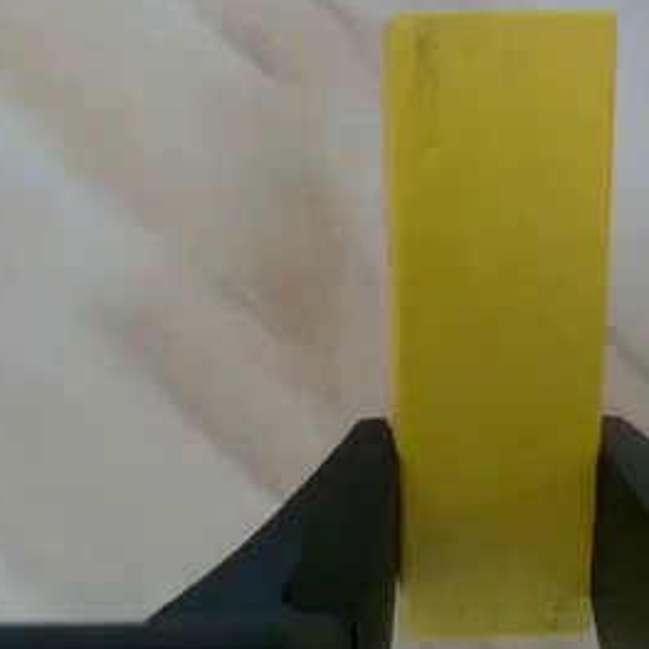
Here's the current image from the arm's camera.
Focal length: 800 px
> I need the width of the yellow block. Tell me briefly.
A grasp on the yellow block requires a jaw opening of about 0.023 meters.
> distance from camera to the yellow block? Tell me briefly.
The estimated depth of the yellow block from the camera is 0.085 meters.
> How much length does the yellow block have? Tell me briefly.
Tip to tip, the yellow block measures about 0.070 meters.
